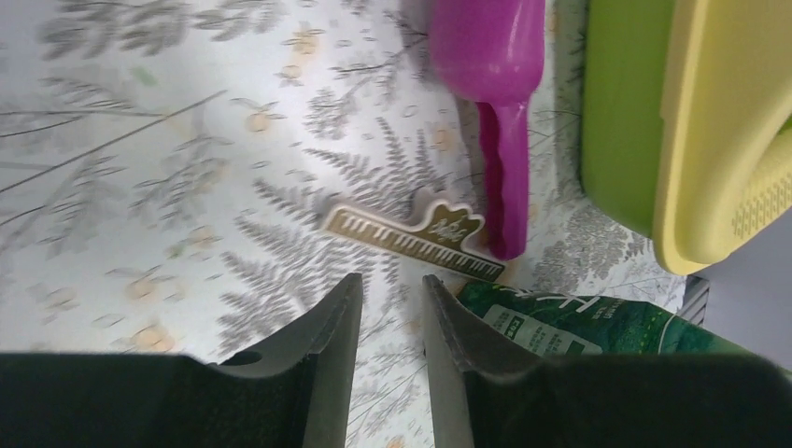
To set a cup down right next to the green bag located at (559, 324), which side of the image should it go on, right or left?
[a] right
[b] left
[a] right
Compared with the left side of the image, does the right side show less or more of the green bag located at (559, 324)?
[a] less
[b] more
[b] more
